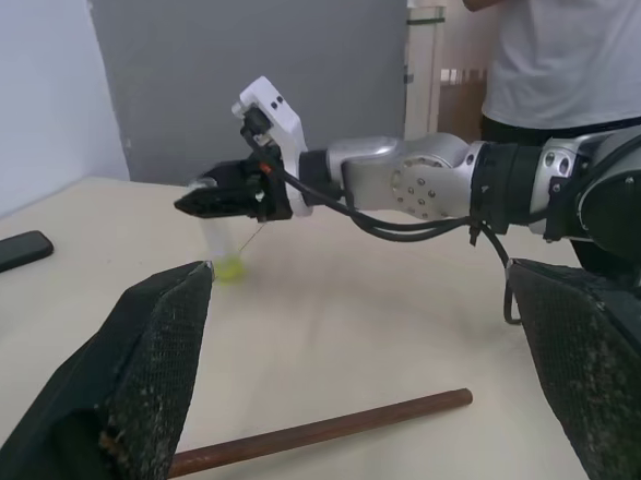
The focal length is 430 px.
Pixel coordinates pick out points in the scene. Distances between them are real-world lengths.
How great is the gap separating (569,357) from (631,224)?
209 mm

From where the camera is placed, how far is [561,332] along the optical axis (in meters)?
0.078

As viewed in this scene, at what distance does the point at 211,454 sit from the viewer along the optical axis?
0.250 m

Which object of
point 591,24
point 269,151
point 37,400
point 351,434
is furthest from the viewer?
point 591,24

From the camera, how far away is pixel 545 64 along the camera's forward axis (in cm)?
83.7

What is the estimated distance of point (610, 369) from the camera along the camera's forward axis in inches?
2.57

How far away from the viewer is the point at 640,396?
0.060 m

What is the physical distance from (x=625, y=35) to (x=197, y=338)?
964 millimetres

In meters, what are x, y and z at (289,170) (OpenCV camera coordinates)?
(-0.025, -0.057, 0.353)

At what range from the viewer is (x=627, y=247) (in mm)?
243

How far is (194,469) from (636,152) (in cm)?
30.9

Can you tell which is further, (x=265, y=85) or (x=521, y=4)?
(x=521, y=4)

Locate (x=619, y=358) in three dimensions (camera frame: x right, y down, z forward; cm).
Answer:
(4.5, 1.8, 6.3)

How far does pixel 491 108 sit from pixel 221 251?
0.695m

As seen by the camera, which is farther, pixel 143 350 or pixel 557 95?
pixel 557 95

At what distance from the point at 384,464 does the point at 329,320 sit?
0.496 feet

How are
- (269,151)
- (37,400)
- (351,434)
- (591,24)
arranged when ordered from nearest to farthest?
(37,400) → (351,434) → (269,151) → (591,24)

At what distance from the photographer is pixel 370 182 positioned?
1.092 feet

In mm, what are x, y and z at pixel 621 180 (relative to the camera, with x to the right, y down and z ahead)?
(166, -33, 232)

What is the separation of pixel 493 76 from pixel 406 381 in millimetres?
771

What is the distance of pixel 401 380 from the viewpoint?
335mm

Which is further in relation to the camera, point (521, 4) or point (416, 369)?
point (521, 4)

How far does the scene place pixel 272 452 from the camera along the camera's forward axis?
263 millimetres
